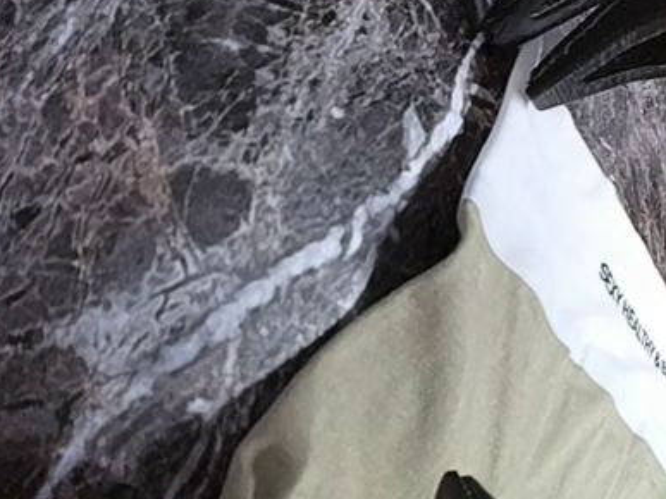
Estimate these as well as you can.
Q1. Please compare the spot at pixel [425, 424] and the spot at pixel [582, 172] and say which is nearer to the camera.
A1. Between the spot at pixel [425, 424] and the spot at pixel [582, 172], the one that comes first in depth is the spot at pixel [425, 424].

